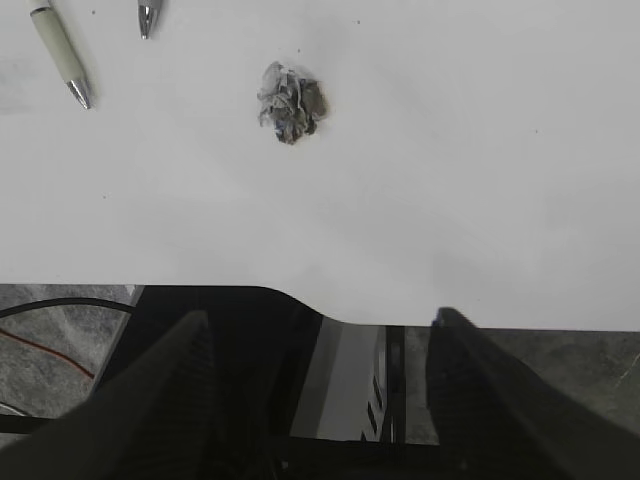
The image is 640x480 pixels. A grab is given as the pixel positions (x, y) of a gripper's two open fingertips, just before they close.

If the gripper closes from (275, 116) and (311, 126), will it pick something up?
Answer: No

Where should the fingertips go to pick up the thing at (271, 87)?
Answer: [[252, 99], [339, 119]]

